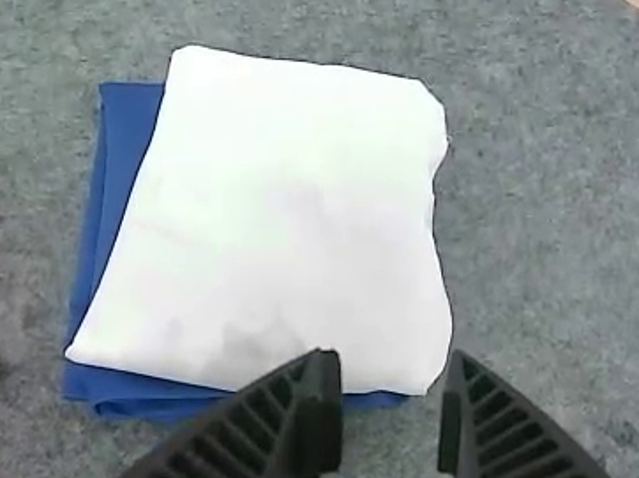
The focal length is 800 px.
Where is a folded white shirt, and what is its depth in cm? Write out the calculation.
Pixel: (281, 216)
Endpoints: (127, 206), (436, 249)
Apparent span = √((436 - 127)² + (249 - 206)²) = 312 px
Real span ≈ 12.0 cm
Distance = focal length · real span / apparent span = 800 · 12.0 / 312 = 30.8 cm
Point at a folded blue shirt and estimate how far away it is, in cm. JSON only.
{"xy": [110, 156], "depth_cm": 32.3}
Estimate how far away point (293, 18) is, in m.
0.38
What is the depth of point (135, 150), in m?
0.32
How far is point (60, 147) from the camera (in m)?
0.34
